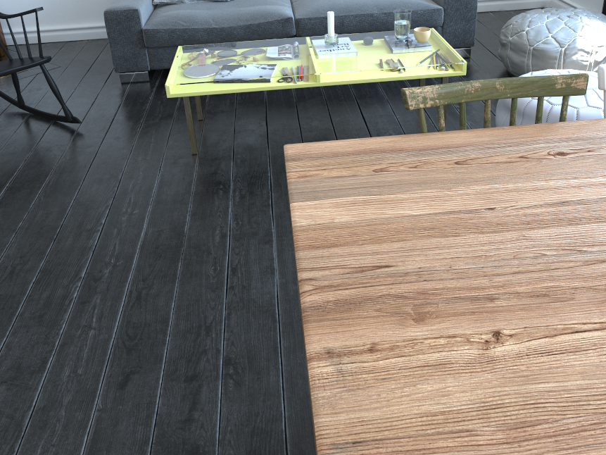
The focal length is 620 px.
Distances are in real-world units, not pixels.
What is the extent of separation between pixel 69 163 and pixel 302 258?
2.30 meters

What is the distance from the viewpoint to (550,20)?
3.47m

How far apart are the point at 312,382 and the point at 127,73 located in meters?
3.51

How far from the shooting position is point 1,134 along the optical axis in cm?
340

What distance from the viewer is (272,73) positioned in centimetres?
1153

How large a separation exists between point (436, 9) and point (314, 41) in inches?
339

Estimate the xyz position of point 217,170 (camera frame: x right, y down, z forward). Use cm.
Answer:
(-40, -27, 291)

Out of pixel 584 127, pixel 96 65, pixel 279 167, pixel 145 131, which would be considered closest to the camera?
pixel 584 127

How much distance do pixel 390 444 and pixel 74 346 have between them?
1462 millimetres

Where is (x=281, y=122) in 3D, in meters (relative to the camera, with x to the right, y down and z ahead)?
(-0.12, -0.57, 3.34)

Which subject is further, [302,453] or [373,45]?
[373,45]

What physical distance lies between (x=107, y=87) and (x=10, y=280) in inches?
78.2

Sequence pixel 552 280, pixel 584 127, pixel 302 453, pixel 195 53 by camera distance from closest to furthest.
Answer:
1. pixel 552 280
2. pixel 584 127
3. pixel 302 453
4. pixel 195 53

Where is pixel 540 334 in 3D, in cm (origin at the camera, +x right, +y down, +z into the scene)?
(34, 15, 91)

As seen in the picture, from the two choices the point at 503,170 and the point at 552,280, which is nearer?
the point at 552,280

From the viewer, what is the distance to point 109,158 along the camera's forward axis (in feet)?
10.1

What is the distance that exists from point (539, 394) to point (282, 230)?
66.6 inches

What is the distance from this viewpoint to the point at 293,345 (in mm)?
1935

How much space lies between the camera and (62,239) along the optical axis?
249 cm

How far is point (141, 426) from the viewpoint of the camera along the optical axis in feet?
5.65

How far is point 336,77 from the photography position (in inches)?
113

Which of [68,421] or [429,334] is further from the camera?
[68,421]

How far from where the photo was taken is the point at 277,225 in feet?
8.17
